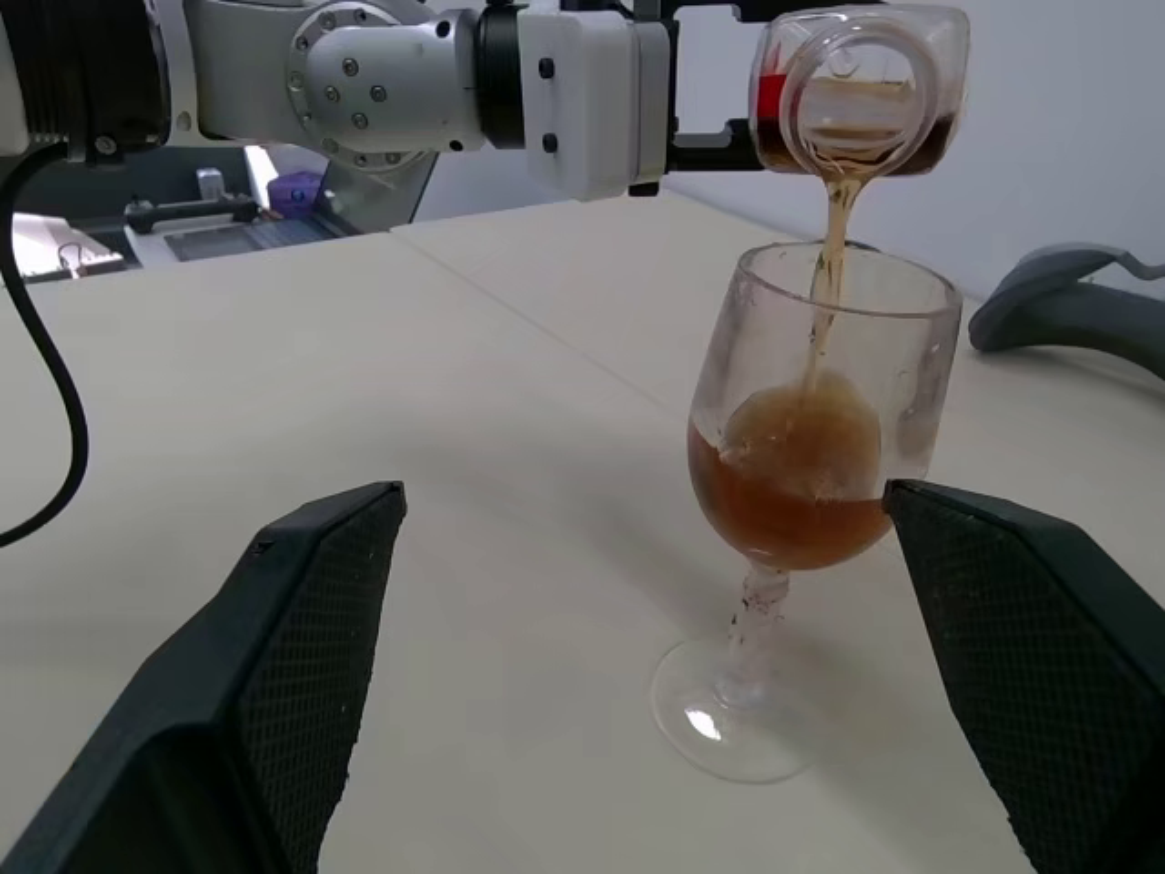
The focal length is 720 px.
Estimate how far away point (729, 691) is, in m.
0.28
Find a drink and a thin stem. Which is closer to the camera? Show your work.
Drink: at (787, 483), depth: about 18.9 cm
Thin stem: at (741, 683), depth: about 28.4 cm
Compare the depths: 18.9 < 28.4
Closer to the camera: drink
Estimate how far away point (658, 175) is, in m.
0.22
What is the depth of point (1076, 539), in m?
0.07
